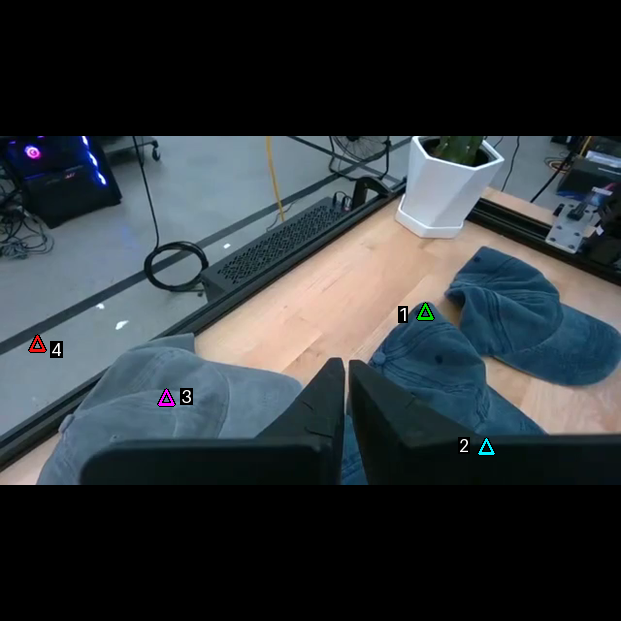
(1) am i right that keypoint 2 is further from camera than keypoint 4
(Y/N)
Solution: N.
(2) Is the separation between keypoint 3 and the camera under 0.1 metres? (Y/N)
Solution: N.
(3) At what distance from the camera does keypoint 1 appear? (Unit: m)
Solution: 0.377 metres.
